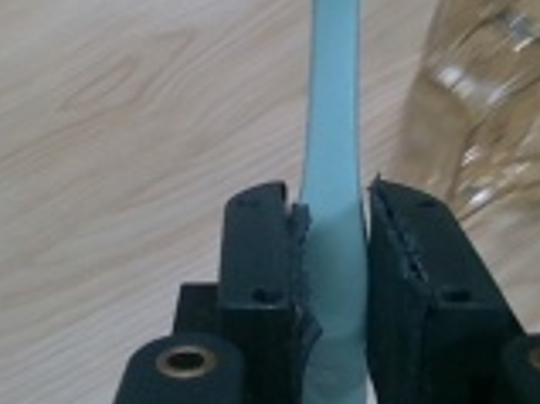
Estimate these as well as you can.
| sensor-to-point at <511, 49> distance | 185 mm. |
| the point at <283, 25> depth estimate | 296 mm. |
| the point at <517, 69> camera distance | 188 mm. |
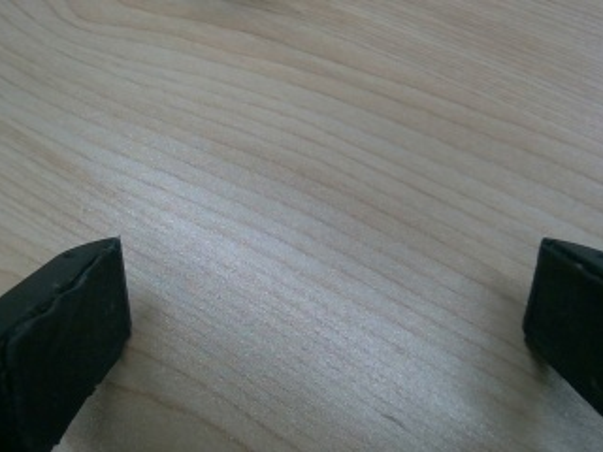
| sensor-to-point at <458, 411> distance | 89 mm. |
| the point at <245, 321> depth estimate | 97 mm. |
| the point at <76, 89> camera distance | 129 mm. |
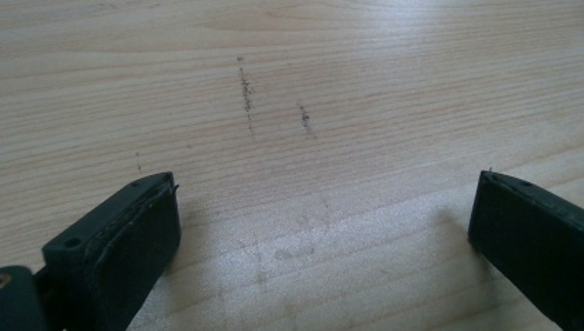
| sensor-to-point at <25, 207> distance | 103 mm. |
| the point at <420, 48> depth estimate | 133 mm. |
| the point at <79, 88> camera distance | 126 mm. |
